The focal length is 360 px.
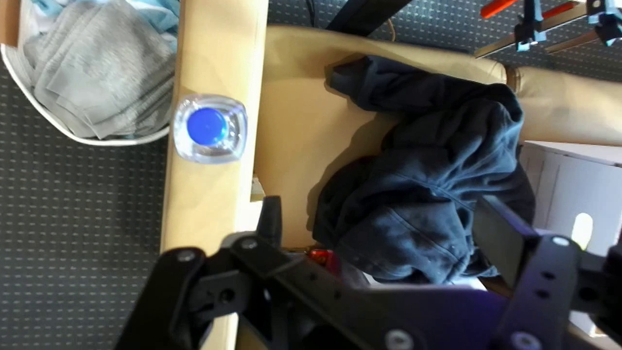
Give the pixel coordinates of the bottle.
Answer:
(206,127)

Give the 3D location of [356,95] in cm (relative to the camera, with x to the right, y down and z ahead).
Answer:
(8.1, -15.0, 66.3)

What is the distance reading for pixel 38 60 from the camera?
722mm

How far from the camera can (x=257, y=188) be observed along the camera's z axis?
57.5 cm

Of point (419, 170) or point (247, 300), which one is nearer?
point (247, 300)

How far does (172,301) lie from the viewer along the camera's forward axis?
8.9 centimetres

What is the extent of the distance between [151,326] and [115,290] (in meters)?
1.197

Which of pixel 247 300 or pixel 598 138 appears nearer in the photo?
pixel 247 300

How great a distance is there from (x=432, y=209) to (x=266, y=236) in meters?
0.491

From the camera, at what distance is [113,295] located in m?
1.090

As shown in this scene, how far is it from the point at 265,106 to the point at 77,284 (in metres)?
0.844

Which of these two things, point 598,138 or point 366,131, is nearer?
point 366,131

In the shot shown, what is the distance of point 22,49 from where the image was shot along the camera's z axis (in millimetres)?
728

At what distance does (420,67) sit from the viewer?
0.737 m

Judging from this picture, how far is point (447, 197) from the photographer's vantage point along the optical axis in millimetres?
641

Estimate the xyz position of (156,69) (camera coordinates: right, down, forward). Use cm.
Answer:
(-33.5, -22.9, 76.3)

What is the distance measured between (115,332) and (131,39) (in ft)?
2.909

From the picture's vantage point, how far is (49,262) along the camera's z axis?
1.036 meters
